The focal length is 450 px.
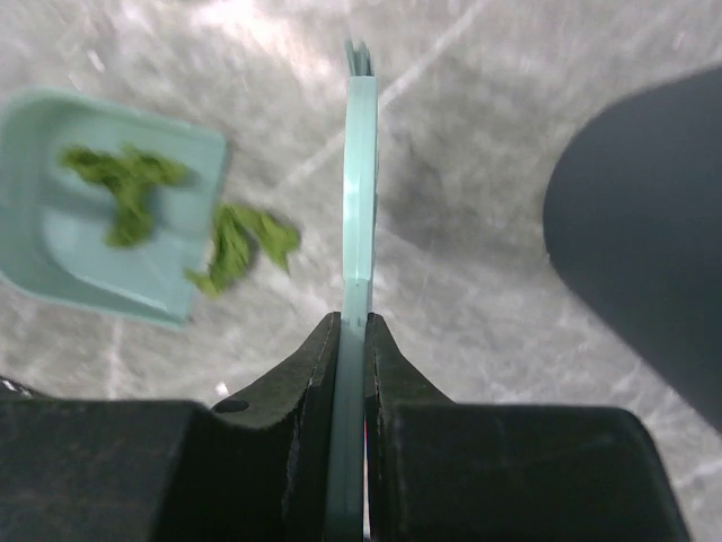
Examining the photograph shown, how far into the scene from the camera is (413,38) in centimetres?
27.7

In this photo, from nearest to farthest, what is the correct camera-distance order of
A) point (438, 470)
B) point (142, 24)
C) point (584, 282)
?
1. point (438, 470)
2. point (584, 282)
3. point (142, 24)

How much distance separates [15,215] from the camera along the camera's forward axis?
31.4 centimetres

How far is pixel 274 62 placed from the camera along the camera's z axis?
0.927 feet

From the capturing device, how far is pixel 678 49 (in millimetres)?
275

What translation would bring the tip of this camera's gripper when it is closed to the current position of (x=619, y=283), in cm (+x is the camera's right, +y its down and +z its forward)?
(12.0, -1.1, 5.3)

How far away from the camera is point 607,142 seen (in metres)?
0.235

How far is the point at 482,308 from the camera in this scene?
0.323m

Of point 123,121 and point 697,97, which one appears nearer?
point 697,97

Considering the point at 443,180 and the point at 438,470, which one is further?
the point at 443,180

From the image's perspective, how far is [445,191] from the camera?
0.989 ft

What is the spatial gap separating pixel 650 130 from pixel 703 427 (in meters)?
0.273

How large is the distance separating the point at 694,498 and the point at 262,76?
0.467m

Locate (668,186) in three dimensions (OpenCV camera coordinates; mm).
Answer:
(112, -31, 165)

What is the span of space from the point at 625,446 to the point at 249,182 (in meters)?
0.299

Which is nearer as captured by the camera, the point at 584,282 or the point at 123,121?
the point at 584,282

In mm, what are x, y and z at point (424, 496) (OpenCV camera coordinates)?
(4, 15, 29)

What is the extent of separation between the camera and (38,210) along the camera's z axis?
0.312 m

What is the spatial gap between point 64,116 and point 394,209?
0.230m

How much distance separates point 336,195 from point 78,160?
17.2cm

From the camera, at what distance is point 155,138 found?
297mm

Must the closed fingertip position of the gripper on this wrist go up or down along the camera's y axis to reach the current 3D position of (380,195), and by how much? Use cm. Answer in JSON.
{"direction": "up", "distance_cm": 6.8}

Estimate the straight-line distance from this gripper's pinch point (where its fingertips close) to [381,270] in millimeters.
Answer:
169

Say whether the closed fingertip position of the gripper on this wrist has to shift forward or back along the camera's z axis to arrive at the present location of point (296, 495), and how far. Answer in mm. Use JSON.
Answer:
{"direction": "back", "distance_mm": 90}

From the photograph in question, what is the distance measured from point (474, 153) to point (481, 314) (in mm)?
115

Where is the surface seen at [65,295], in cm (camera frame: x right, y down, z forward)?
(-22.7, 2.0, 32.9)

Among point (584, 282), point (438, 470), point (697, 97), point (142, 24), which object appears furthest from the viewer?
point (142, 24)
